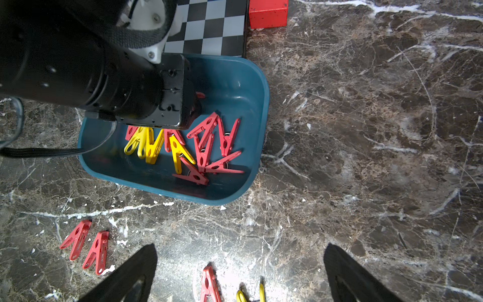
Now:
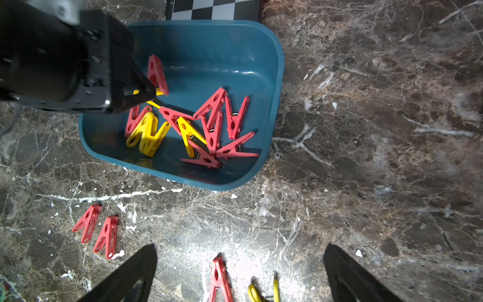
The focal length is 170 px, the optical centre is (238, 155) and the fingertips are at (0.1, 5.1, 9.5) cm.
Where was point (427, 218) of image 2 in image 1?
[386, 222]
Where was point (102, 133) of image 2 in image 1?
[99, 151]
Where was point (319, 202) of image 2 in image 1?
[298, 211]
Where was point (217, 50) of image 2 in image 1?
[209, 78]
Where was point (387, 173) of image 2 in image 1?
[353, 184]
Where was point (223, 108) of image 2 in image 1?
[215, 130]
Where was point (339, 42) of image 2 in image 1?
[311, 73]
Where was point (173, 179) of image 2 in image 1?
[167, 194]
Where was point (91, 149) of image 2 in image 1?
[87, 167]
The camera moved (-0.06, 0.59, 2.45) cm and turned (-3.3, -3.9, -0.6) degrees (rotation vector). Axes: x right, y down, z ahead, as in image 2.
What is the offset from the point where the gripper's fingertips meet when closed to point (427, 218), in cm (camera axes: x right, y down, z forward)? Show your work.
Match in image 1: (386, 222)
Lens distortion: small
Corrected for the turn = (386, 222) rotated by (3.3, 3.9, 0.6) degrees = (403, 216)
Shift in x = 403 − 427 = -24 px
Pixels from centre = 403 − 238 = 165 px
Depth = (focal length × move right − pixels from centre × move ahead) / shift = (170 × (-0.06) − 165 × 2.45) / (-24) = (-10.2 − 404.25) / (-24) = -414.45 / (-24) = 17.3 cm
Right of the camera ≈ 19.3 cm
Down from the camera ≈ 6.0 cm
From the fingertips = (right, down, depth) − fingertips = (19.3, 6.0, 17.3) − (0.1, 5.1, 9.5) = (19.2, 0.9, 7.8) cm
If I closed now, would that point be between the fingertips? no
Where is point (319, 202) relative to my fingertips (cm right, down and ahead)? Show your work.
Match in image 1: (298, 211)
Lens distortion: small
Corrected for the turn = (298, 211) rotated by (3.3, 3.9, 0.6) degrees = (310, 202)
Shift in x = 310 − 319 = -9 px, too small to triangulate
Depth ≈ 19.8 cm
Right of the camera ≈ 9.5 cm
Down from the camera ≈ 5.1 cm
From the fingertips = (right, down, depth) − fingertips = (9.5, 5.1, 19.8) − (0.1, 5.1, 9.5) = (9.4, 0.0, 10.3) cm
If I closed now, would that point be between the fingertips? no
